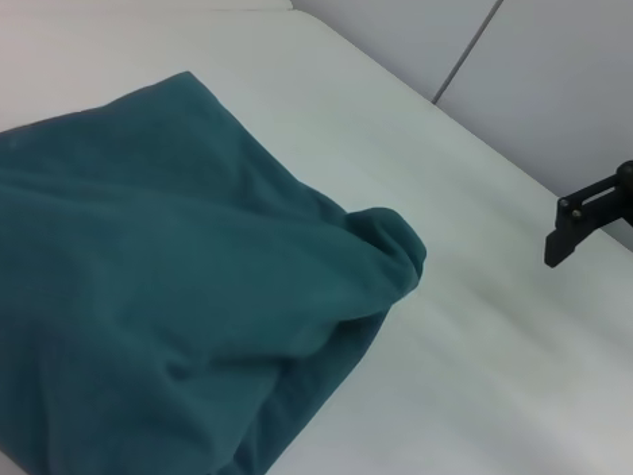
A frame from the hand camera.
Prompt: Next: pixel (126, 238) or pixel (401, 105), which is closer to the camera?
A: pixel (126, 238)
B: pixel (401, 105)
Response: A: pixel (126, 238)

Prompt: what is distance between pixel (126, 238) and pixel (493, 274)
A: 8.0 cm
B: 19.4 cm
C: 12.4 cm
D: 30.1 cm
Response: D: 30.1 cm

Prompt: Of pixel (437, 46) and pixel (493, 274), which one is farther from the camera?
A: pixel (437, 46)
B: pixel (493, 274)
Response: A: pixel (437, 46)

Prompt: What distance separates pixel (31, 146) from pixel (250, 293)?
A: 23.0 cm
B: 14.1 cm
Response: B: 14.1 cm

